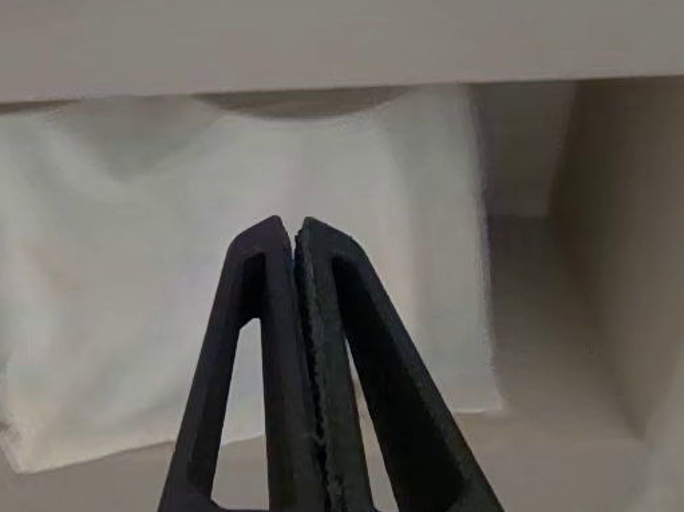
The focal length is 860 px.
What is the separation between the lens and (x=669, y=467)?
50.93 inches

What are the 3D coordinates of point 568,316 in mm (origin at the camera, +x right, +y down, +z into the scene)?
(234, 64, 960)

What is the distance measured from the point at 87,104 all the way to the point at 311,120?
0.576 feet

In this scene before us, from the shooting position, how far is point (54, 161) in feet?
2.258

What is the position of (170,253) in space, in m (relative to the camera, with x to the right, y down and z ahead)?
(-0.148, -0.003, 0.741)

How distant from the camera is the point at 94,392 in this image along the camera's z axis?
2.581ft

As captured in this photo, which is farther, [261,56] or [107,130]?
[107,130]

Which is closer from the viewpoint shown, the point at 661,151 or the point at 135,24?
the point at 135,24

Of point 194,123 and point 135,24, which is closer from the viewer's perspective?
point 135,24

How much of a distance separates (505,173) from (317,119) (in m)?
0.421

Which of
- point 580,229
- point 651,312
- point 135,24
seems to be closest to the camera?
point 135,24

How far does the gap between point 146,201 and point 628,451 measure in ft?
1.660

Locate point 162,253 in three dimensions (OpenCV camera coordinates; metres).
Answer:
(-0.155, -0.003, 0.740)

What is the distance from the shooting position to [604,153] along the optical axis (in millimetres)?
916

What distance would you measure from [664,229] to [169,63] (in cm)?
47.4

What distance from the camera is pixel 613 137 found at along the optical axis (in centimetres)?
89.3

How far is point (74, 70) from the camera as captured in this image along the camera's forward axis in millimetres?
526

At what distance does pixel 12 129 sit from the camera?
26.23 inches

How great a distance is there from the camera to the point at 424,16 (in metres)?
0.529

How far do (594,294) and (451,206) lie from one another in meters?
0.251

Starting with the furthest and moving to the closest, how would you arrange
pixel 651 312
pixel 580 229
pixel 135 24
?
pixel 580 229 → pixel 651 312 → pixel 135 24

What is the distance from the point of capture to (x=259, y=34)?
523 millimetres

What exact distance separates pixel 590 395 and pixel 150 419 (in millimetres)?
428
